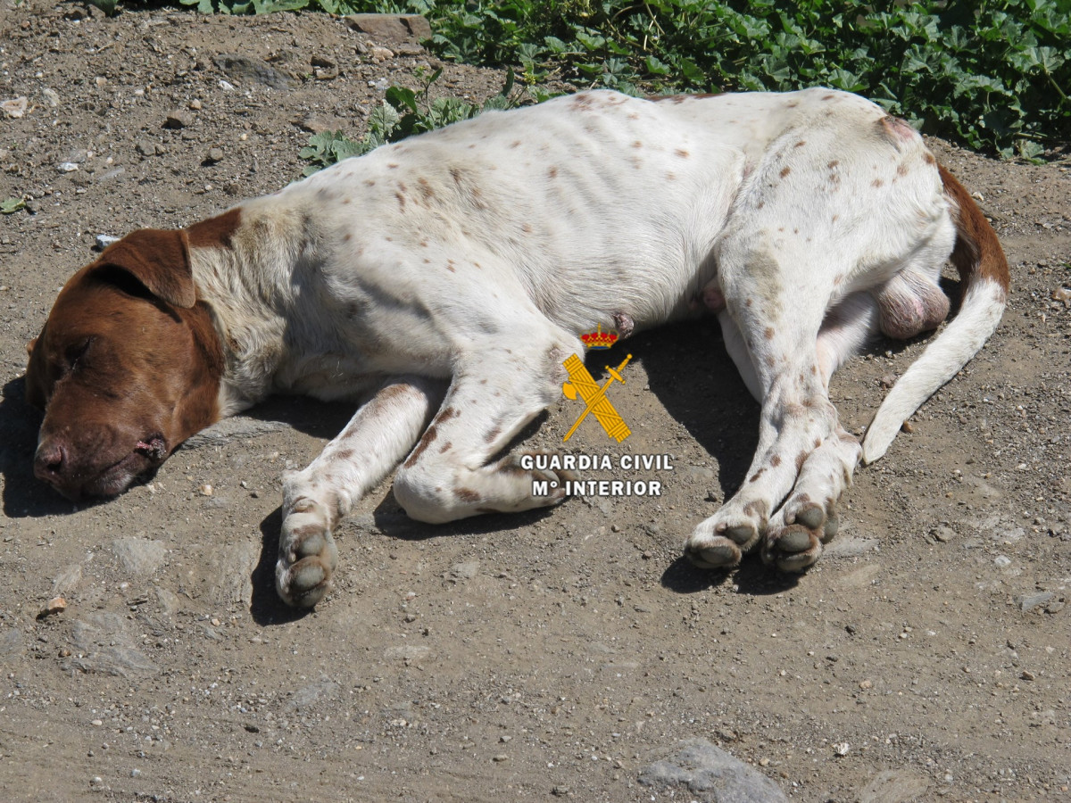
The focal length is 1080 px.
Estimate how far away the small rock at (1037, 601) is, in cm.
372.1
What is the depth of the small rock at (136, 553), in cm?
421.5
